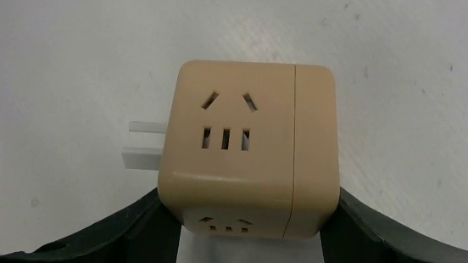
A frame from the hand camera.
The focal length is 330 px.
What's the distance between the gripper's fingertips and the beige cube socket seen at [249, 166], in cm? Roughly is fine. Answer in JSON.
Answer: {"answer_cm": 4}
